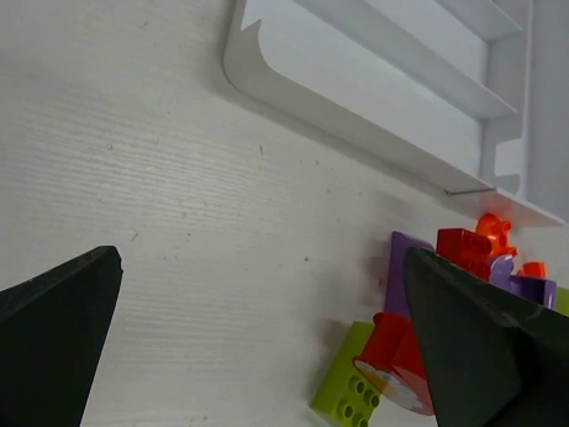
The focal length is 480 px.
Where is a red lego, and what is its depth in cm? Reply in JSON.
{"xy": [469, 249], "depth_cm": 30.9}
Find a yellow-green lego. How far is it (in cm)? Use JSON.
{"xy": [346, 400], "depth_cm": 28.7}
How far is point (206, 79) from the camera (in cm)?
26.9
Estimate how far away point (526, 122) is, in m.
0.488
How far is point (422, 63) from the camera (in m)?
0.361
